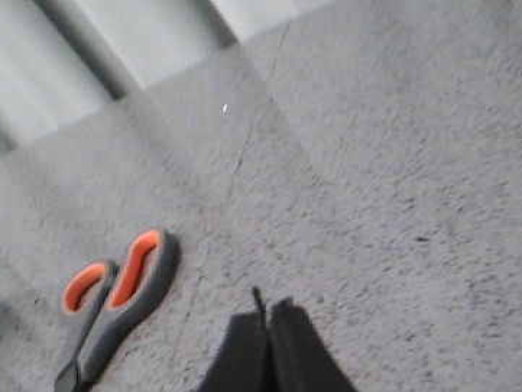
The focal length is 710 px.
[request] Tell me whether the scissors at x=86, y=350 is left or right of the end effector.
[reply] Left.
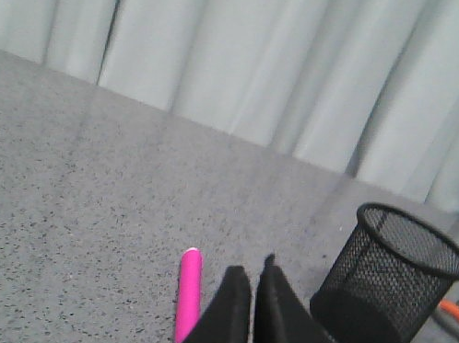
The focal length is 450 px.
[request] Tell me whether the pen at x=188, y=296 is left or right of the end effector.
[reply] Left.
